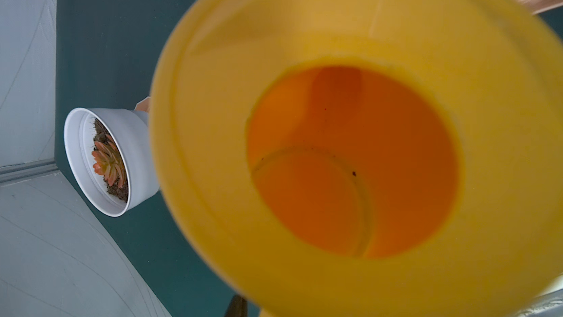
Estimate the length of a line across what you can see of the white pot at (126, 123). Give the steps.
Actual size ≈ 12.9 cm
Edge pixels: (102, 108), (120, 215)
Size in the image = √((120 − 102)² + (215 − 108)²) = 109 px
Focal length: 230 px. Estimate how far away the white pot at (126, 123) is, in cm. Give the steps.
Distance from the camera = focal length × actual size / size in the image = 230 × 12.9 / 109 = 27.2 cm
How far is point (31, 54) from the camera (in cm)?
46.2
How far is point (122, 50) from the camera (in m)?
0.378
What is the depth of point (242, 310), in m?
0.082
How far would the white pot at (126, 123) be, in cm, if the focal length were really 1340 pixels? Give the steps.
Distance from the camera = focal length × actual size / size in the image = 1340 × 12.9 / 109 = 158.6 cm
